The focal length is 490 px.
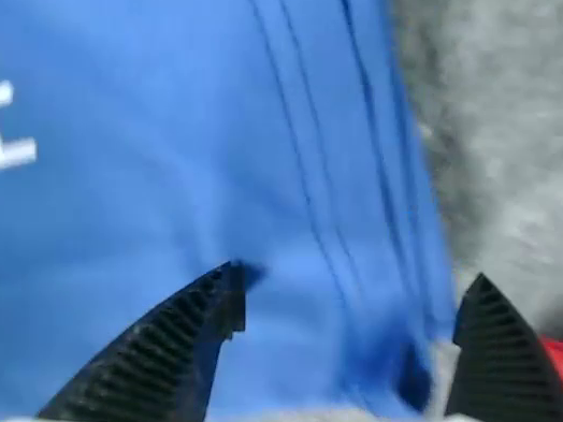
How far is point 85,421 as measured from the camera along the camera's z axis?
7.8 cm

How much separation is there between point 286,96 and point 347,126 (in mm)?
16

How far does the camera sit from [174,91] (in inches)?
4.61

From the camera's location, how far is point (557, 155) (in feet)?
0.406

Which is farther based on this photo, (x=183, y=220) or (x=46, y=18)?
(x=183, y=220)

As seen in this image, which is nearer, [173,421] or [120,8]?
[173,421]

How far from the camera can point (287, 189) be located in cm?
12.6

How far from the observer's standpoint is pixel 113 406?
8.3cm

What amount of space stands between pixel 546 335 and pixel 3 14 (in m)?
0.169

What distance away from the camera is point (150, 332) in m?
0.101

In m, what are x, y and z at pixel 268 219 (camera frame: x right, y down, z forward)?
(-0.004, 0.002, 0.130)

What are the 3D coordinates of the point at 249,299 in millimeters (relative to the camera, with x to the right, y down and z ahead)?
(-9, 25, 139)

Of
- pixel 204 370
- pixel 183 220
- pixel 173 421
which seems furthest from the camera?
pixel 183 220

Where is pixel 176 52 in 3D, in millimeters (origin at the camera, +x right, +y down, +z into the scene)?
(-24, -37, 113)

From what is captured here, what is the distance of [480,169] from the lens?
12.6cm

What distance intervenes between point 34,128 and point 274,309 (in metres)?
0.080

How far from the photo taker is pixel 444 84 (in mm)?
118

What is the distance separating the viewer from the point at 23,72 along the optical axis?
0.117 m

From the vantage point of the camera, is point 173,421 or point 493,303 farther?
point 493,303

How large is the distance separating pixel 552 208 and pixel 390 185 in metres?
0.045

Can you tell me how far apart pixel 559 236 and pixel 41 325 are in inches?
5.82

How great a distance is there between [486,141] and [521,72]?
1.7 centimetres

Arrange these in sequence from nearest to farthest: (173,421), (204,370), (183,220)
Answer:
(173,421) < (204,370) < (183,220)
